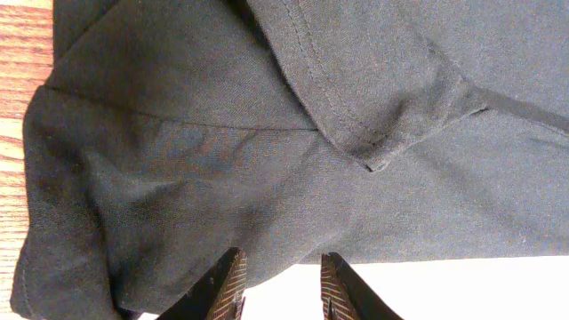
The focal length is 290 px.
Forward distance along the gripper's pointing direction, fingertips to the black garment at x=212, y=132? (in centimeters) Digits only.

5.5

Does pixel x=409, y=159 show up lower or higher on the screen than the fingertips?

higher

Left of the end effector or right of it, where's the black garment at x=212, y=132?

left

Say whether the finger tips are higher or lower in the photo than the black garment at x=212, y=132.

lower

